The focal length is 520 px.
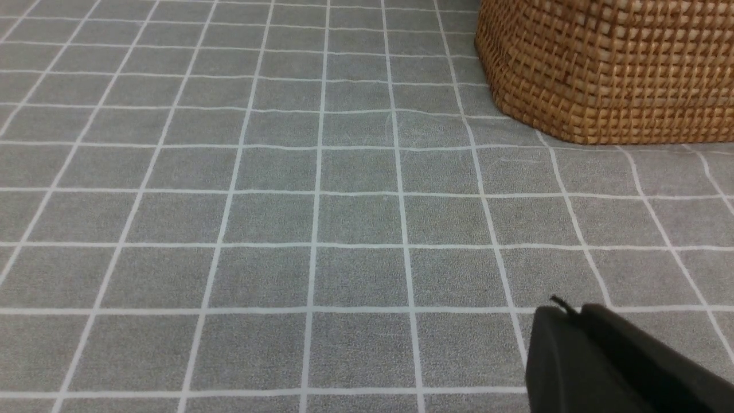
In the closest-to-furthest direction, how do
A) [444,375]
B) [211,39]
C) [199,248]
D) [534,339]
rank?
[534,339]
[444,375]
[199,248]
[211,39]

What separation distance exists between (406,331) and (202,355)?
88 millimetres

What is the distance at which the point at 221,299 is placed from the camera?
0.784ft

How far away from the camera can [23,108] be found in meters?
0.33

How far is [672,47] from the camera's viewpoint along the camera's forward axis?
0.30 m

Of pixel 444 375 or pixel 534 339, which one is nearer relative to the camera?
pixel 534 339

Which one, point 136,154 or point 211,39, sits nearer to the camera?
point 136,154

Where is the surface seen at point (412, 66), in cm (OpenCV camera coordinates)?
(3.3, -11.3, 39.8)

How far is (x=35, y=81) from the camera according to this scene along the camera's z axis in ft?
1.16

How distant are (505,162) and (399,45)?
15.7cm

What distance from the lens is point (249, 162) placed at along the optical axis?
0.31 m

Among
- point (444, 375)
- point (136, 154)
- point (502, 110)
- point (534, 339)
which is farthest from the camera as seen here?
point (502, 110)

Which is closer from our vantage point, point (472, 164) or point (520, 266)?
point (520, 266)

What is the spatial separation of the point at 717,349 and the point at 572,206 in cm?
9.9

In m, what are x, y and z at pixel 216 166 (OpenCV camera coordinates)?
(-0.090, -0.027, 0.304)

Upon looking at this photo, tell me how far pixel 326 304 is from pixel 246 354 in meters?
0.04

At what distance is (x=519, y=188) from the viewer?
30.4 centimetres

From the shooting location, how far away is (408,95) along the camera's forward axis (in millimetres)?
369

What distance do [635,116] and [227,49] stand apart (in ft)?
0.96

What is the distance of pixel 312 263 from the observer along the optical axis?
256mm

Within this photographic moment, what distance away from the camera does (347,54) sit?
40.4 centimetres

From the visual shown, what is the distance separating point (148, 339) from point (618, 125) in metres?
0.29

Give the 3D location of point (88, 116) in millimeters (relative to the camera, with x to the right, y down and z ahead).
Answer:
(-178, -61, 330)
